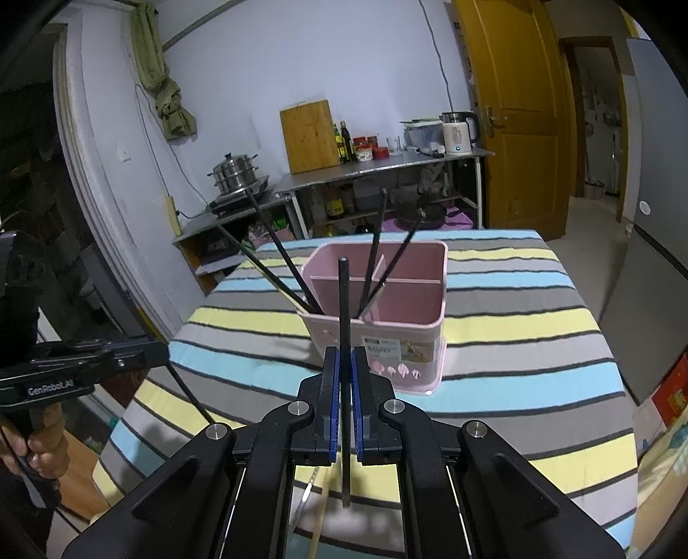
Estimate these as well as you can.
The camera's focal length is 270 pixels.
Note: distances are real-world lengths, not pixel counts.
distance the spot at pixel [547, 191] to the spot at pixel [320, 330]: 193.8 cm
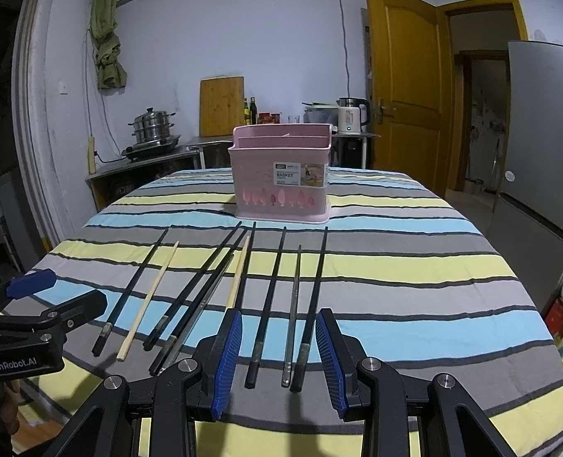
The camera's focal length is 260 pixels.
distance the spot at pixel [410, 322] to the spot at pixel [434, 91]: 205.6 cm
